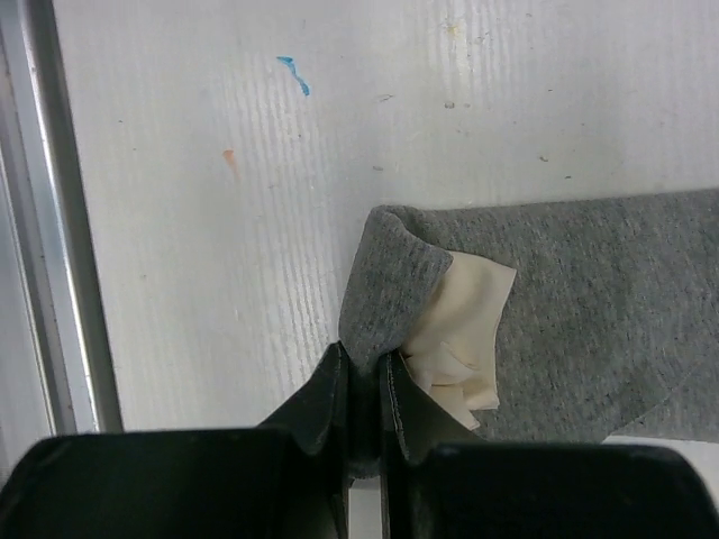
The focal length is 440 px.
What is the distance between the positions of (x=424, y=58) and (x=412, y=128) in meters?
0.023

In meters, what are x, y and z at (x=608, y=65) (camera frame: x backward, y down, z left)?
(-0.145, -0.070, -0.080)

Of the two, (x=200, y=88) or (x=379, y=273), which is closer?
(x=379, y=273)

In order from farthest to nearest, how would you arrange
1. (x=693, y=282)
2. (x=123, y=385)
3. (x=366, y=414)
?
1. (x=123, y=385)
2. (x=693, y=282)
3. (x=366, y=414)

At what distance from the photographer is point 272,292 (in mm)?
159

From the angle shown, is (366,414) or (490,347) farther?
(490,347)

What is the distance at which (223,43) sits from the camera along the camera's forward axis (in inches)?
5.96

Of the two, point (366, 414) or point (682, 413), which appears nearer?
point (366, 414)

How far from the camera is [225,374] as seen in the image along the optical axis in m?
0.162

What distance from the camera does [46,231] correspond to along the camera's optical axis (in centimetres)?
15.8

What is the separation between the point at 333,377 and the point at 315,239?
0.058m

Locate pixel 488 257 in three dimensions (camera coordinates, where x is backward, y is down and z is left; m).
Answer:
(-0.147, -0.006, -0.040)

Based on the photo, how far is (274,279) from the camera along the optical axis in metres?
0.158

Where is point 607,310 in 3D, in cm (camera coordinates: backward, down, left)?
(-14.7, 1.1, -8.0)

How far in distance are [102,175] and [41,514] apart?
15.7 centimetres

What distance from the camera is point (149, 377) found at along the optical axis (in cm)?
16.4

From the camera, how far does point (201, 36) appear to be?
15.1 cm

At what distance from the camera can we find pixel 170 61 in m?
0.153

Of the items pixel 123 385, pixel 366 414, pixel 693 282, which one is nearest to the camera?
pixel 366 414

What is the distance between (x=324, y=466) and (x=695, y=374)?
5.56 inches

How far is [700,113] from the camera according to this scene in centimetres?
14.5

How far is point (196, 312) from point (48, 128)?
0.084 meters

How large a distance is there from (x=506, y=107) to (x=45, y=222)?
0.168 metres
